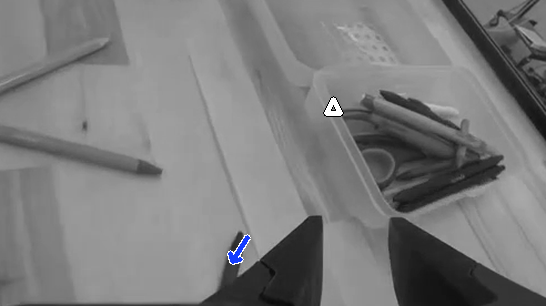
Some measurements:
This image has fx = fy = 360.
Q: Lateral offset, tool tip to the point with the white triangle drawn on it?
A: 0.4 cm to the left
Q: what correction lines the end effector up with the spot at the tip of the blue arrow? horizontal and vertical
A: 6.4 cm to the left and 6.9 cm down
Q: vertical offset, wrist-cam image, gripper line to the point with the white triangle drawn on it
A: 0.5 cm up
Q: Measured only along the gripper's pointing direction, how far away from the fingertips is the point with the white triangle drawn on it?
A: 16.8 cm
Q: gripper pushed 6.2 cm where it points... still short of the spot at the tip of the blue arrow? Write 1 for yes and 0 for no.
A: 1
